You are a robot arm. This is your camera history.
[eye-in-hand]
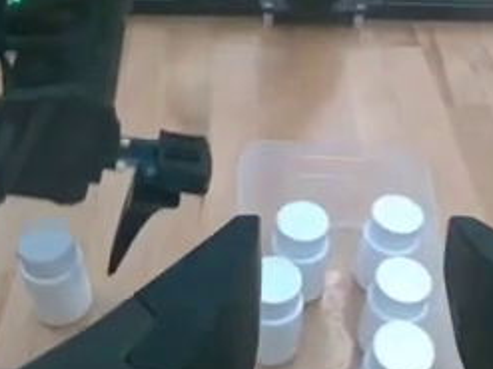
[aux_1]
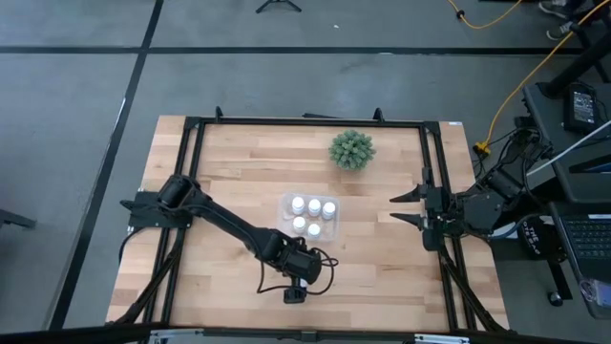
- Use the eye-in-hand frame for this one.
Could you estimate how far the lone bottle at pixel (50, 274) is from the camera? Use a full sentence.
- Looking through the camera, the lone bottle at pixel (50, 274) is about 41.6 cm away.
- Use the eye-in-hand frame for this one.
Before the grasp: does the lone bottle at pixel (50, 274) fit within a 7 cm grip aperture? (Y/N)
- Y
